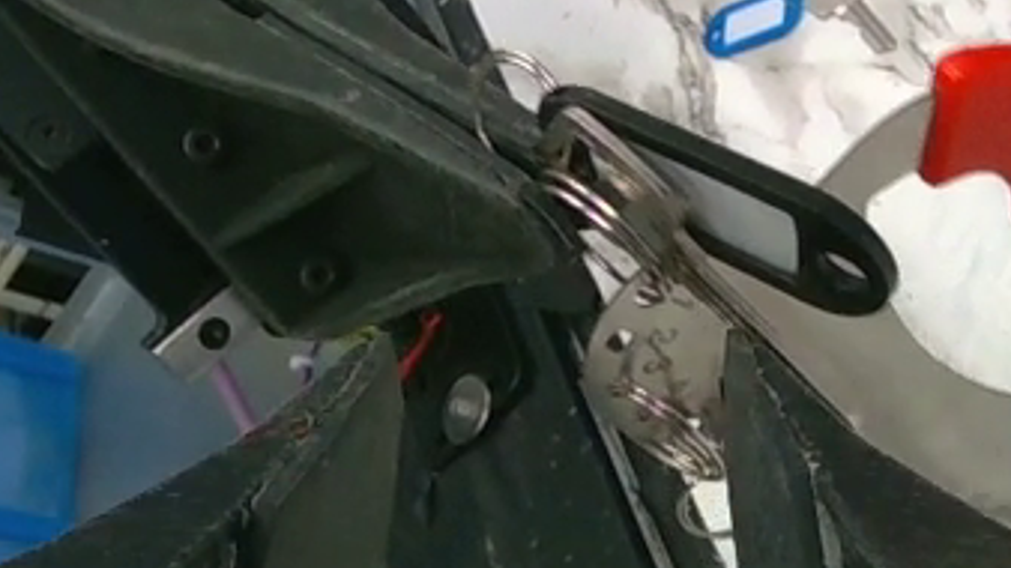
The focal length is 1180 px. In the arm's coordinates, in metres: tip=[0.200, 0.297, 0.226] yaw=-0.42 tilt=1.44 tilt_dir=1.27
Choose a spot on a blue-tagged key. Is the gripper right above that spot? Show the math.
Blue-tagged key: at (770, 13)
Spot straight below the gripper: (668, 407)
Gap right in the picture ~ -0.098 m, ignoring height (the point only appears right of the landing spot because of the viewpoint)
Gap up in the picture ~ 0.231 m
Picture right, in the arm's axes = (cos(yaw), sin(yaw)) = (cos(-0.42), sin(-0.42)) = (0.913, -0.408)
Picture up, in the arm's axes = (-sin(yaw), cos(yaw)) = (0.408, 0.913)
Move = gap right * picture right + gap up * picture up = -0.098 * (0.913, -0.408) + 0.231 * (0.408, 0.913) = (0.005, 0.251) m
New position = tip + move = (0.200, 0.297) + (0.005, 0.251) = (0.205, 0.548) m
Length of the move = sqrt(0.005**2 + 0.251**2) = 0.251 m
Lined up (within 0.02 m)? 0.251 >= 0.02, so no
